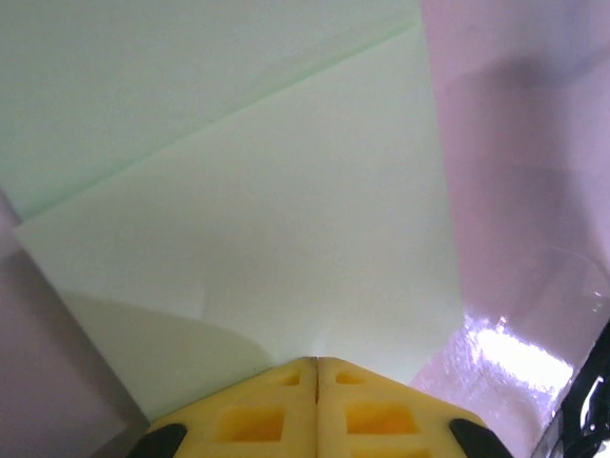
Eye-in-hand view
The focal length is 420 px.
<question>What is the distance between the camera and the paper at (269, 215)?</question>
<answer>8.6 cm</answer>
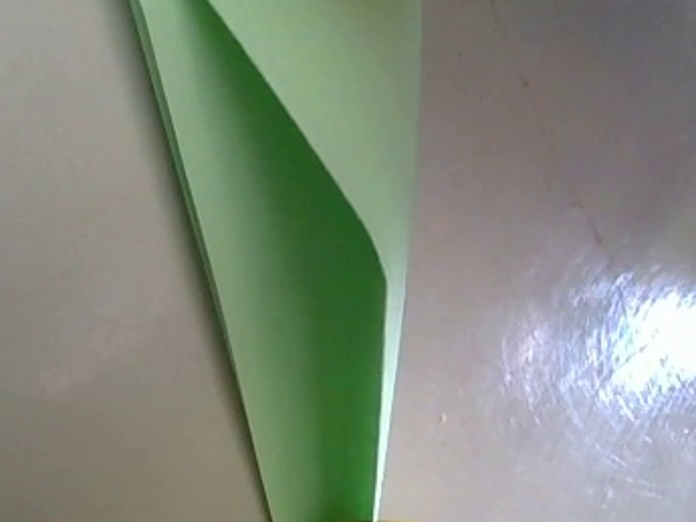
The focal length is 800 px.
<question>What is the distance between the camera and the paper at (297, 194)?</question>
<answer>8.0 cm</answer>
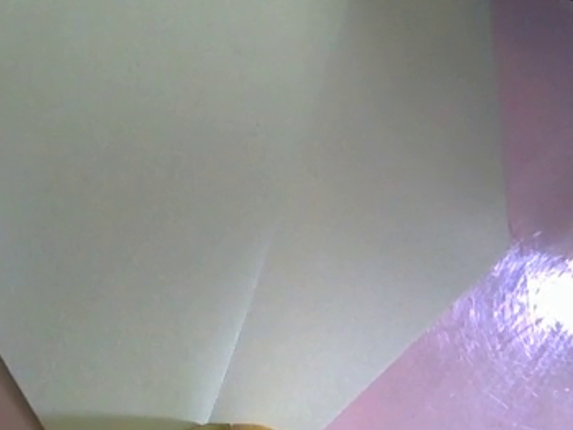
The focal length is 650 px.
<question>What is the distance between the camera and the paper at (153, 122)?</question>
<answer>7.4 cm</answer>
